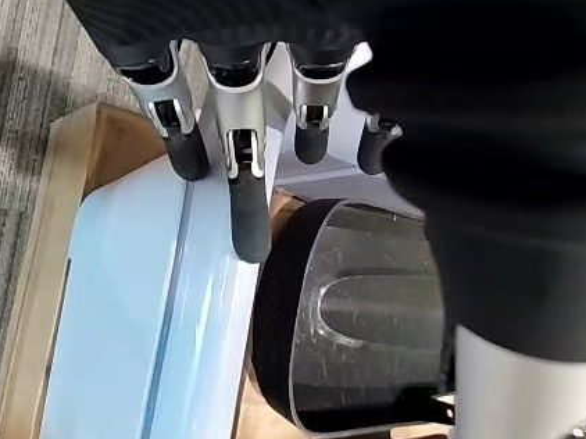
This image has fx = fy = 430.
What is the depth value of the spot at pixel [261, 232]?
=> 140mm
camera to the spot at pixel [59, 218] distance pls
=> 484mm
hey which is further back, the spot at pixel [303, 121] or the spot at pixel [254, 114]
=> The spot at pixel [303, 121]
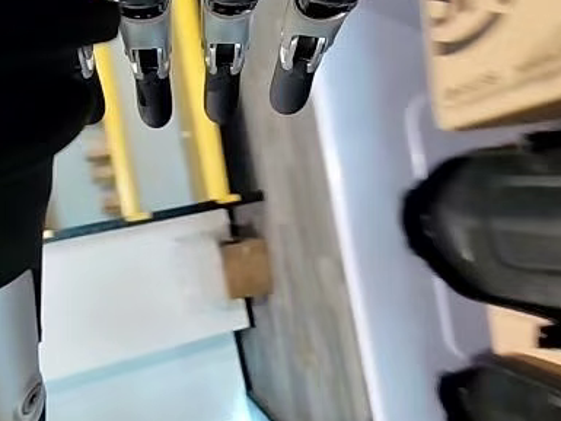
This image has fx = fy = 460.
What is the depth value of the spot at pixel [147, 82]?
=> 177mm
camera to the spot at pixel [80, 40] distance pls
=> 59mm
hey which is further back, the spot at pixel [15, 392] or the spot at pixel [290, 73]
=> The spot at pixel [290, 73]
